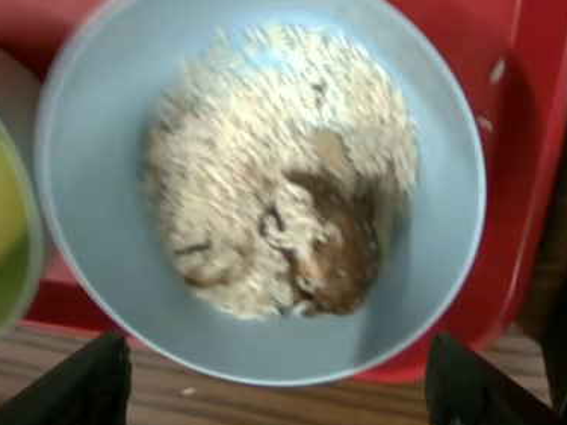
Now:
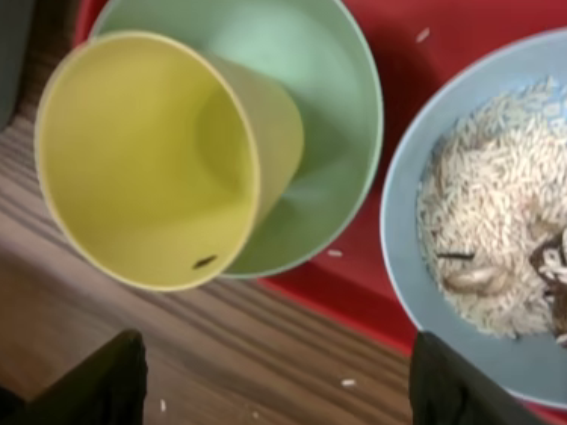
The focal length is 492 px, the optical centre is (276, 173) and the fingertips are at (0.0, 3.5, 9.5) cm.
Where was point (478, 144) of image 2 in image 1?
[178, 122]
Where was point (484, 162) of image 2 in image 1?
[189, 139]
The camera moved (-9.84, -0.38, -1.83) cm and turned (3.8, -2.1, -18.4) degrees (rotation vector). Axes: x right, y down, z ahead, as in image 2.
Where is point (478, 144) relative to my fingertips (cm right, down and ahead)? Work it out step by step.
In image 1: (178, 122)
Lens distortion: small
With the camera's turn undone = (178, 122) rotated by (-3.8, 2.1, 18.4) degrees = (213, 129)
Disparity in x = 213 − 478 = -265 px
Pixels from centre = 213 − 276 = -63 px
Depth = (focal length × move right − pixels from centre × move ahead) / disparity = (492 × (-9.84) − (-63) × (-1.83)) / (-265) = (-4841.28 − 115.29) / (-265) = -4956.57 / (-265) = 18.7 cm
Right of the camera = (x − centre x) × depth / focal length = (478 − 276) × 18.7 / 492 = 7.7 cm
Down from the camera = (y − centre y) × depth / focal length = (144 − 173) × 18.7 / 492 = -1.1 cm
Offset = (right, down, depth) − fingertips = (7.7, -1.1, 18.7) − (0.0, 3.5, 9.5) = (7.7, -4.6, 9.2) cm
If I closed now, would that point be between the fingertips? no
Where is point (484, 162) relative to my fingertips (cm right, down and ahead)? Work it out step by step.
In image 1: (189, 139)
Lens distortion: small
With the camera's turn undone = (189, 139) rotated by (-3.8, 2.1, 18.4) degrees = (217, 149)
Disparity in x = 217 − 484 = -267 px
Pixels from centre = 217 − 276 = -59 px
Depth = (focal length × move right − pixels from centre × move ahead) / disparity = (492 × (-9.84) − (-59) × (-1.83)) / (-267) = (-4841.28 − 107.97) / (-267) = -4949.25 / (-267) = 18.5 cm
Right of the camera = (x − centre x) × depth / focal length = (484 − 276) × 18.5 / 492 = 7.8 cm
Down from the camera = (y − centre y) × depth / focal length = (162 − 173) × 18.5 / 492 = -0.4 cm
Offset = (right, down, depth) − fingertips = (7.8, -0.4, 18.5) − (0.0, 3.5, 9.5) = (7.8, -3.9, 9.0) cm
If I closed now, would that point be between the fingertips? no
